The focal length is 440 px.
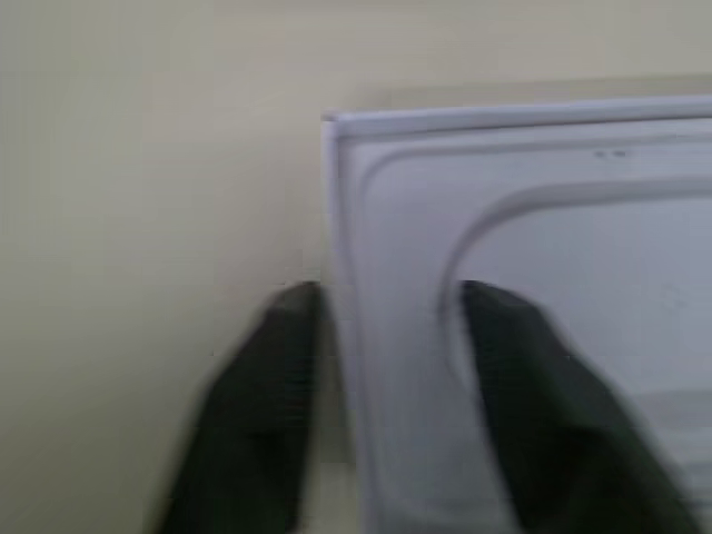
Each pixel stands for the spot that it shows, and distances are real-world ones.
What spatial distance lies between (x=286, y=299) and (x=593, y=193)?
8.1 centimetres

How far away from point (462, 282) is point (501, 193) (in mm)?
26

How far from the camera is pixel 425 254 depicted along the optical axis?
101mm

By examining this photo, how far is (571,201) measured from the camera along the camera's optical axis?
4.26 inches

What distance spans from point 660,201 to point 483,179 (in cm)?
4.7

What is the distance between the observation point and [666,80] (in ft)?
0.375

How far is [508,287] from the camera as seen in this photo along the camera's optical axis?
4.20 inches

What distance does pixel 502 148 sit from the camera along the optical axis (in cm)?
10.7

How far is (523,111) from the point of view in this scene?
0.355 ft

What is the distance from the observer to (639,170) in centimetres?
11.0

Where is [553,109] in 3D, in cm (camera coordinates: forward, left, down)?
(10.9, -5.1, -3.9)

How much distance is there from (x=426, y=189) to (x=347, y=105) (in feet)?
0.091

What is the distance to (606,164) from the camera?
0.357 ft

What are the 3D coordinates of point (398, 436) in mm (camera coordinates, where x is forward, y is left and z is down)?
(92, -10, 36)

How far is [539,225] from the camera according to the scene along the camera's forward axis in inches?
4.24

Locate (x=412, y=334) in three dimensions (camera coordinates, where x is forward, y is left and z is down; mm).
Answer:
(98, -14, 15)

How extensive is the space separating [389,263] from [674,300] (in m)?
0.073

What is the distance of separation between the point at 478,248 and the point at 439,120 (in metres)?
0.033
